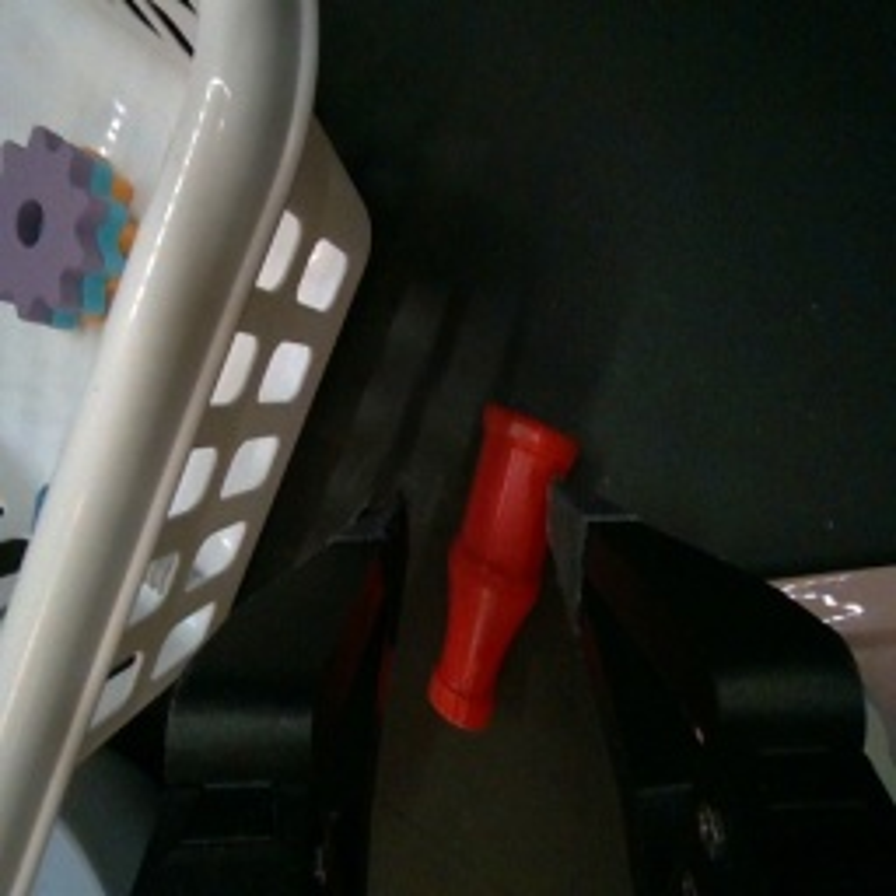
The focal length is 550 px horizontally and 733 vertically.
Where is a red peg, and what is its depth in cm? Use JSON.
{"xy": [495, 561], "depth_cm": 15.6}
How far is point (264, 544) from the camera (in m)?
0.209
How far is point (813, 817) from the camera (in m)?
0.065
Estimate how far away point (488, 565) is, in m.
0.157
